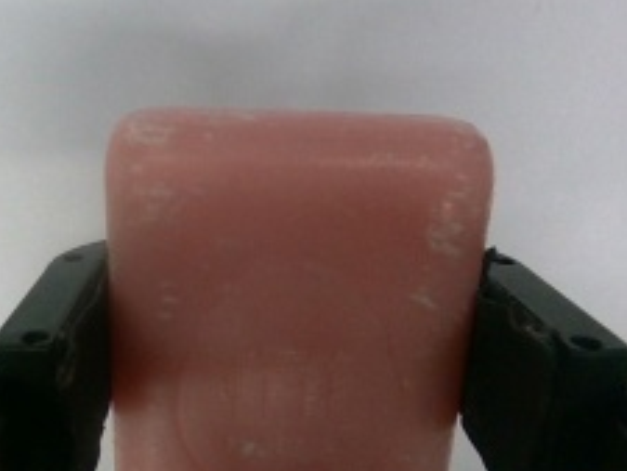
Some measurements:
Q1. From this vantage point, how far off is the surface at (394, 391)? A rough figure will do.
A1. 8 centimeters

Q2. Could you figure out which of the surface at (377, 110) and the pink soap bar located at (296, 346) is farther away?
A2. The surface at (377, 110)

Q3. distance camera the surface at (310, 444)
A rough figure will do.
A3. 8 centimeters

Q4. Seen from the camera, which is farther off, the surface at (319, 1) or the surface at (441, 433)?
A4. The surface at (319, 1)

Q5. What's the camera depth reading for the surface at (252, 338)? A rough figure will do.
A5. 7 centimeters

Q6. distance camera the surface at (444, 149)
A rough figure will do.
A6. 7 centimeters

